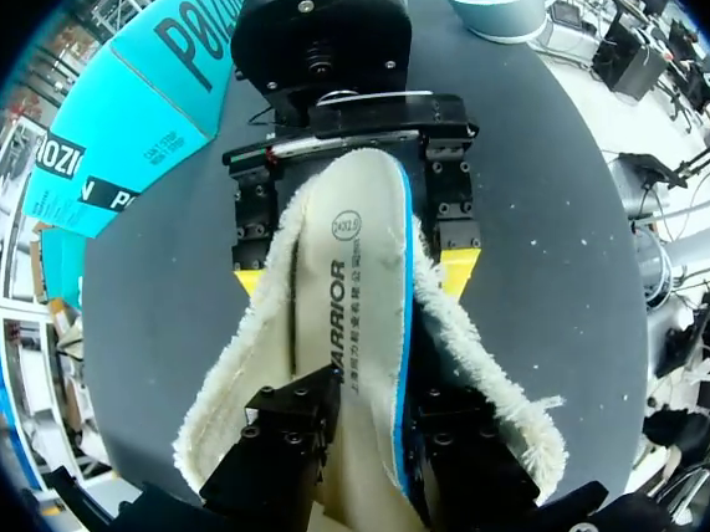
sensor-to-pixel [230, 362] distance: 3 inches.
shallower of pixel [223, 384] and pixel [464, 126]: Pixel [223, 384].
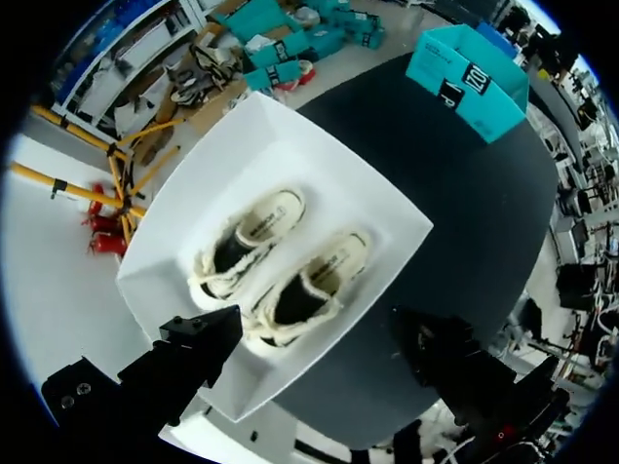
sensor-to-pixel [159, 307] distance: 11 inches.
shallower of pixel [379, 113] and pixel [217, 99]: Pixel [379, 113].
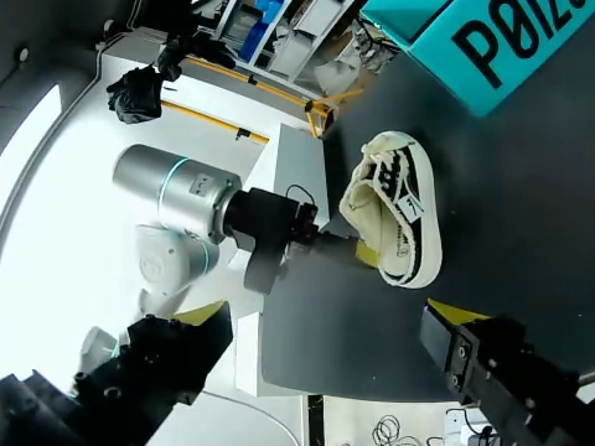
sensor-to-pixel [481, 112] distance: 10 inches.
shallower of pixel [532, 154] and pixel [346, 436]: Pixel [532, 154].
